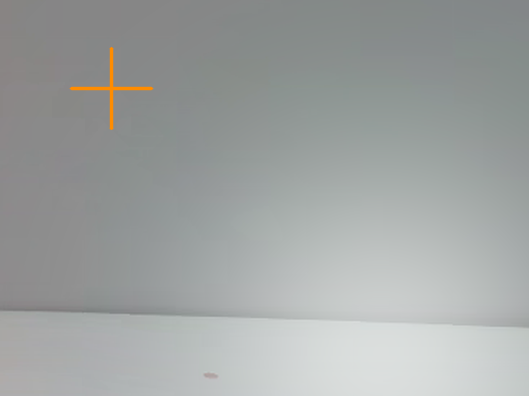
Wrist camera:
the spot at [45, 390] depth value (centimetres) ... 39.2
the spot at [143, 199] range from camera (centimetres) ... 48.6
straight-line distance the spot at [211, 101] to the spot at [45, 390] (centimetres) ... 17.5
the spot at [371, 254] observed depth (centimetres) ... 49.1
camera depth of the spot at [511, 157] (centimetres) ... 47.7
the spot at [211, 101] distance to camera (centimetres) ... 47.3
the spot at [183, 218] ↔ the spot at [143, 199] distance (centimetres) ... 2.5
